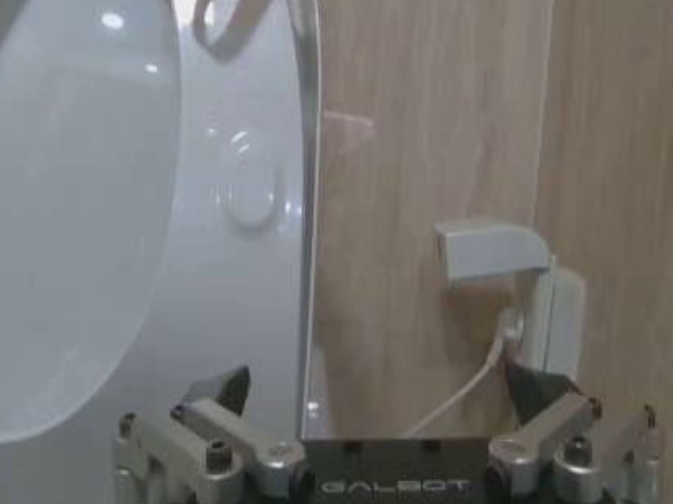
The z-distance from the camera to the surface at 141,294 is 39.0 cm.
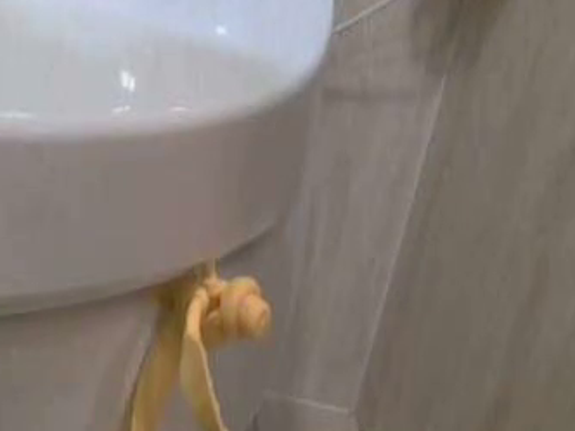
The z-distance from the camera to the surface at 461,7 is 83.1 cm.
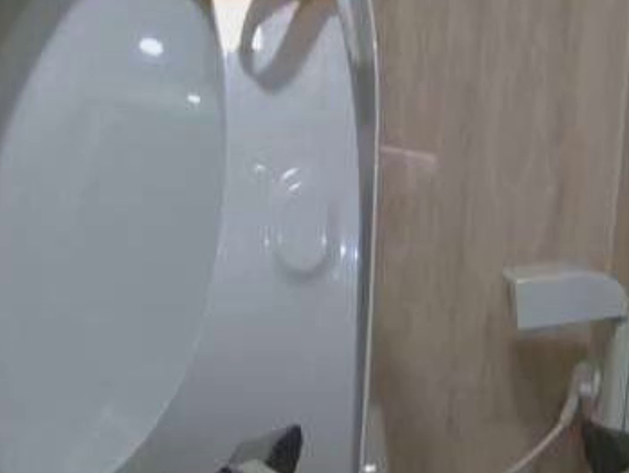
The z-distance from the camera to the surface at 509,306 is 64.8 cm.
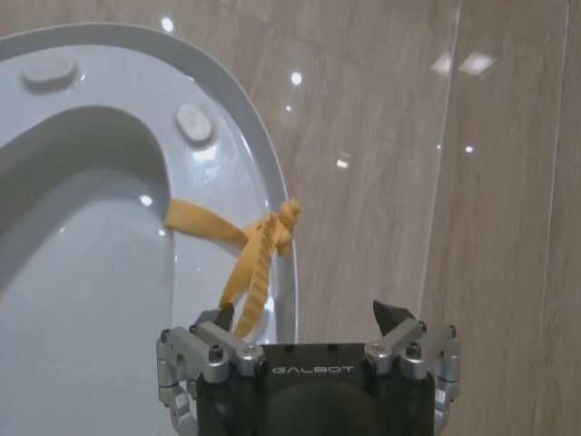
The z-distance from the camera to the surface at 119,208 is 28.2 cm.
